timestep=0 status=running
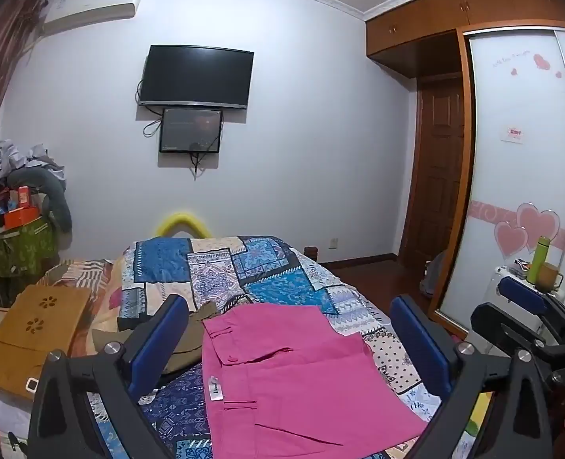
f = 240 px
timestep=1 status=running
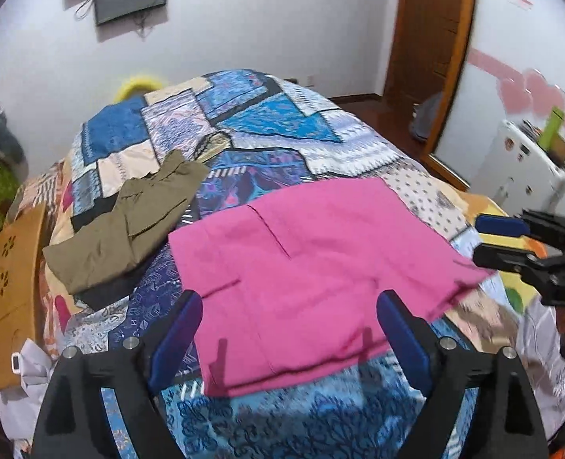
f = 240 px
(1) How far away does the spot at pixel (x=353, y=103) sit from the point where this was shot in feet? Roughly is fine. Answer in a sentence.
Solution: The scene depth at the spot at pixel (x=353, y=103) is 7 feet.
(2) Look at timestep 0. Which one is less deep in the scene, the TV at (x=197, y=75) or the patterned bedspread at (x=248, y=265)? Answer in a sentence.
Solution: Looking at the TV at (x=197, y=75) and the patterned bedspread at (x=248, y=265), what sits nearer the lens is the patterned bedspread.
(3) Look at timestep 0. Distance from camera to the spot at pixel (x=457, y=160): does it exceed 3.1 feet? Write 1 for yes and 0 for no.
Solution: 1
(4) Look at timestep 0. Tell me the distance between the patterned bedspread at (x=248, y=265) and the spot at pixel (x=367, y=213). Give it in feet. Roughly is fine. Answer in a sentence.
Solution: The straight-line distance between the patterned bedspread at (x=248, y=265) and the spot at pixel (x=367, y=213) is 5 feet.
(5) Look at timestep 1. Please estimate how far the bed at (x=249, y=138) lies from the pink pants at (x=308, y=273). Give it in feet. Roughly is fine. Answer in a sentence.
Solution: Measured in 3D, the distance from the bed at (x=249, y=138) to the pink pants at (x=308, y=273) is 1 foot.
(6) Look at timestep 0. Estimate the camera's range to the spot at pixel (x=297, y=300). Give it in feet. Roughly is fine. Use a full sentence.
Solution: The camera's distance to the spot at pixel (x=297, y=300) comes out to 2 feet.
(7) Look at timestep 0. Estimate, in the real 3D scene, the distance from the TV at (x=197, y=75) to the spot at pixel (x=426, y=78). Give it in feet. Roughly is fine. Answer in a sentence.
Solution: The estimated distance from the spot at pixel (x=426, y=78) to the TV at (x=197, y=75) is 7 feet.
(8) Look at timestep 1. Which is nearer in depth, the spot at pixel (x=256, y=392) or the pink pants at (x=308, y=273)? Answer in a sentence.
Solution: Of the two, the spot at pixel (x=256, y=392) and the pink pants at (x=308, y=273), the one nearest the camera is the spot at pixel (x=256, y=392).
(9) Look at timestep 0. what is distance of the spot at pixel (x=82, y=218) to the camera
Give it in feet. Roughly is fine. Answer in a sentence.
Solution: The distance from the camera to the spot at pixel (x=82, y=218) is 4 feet.
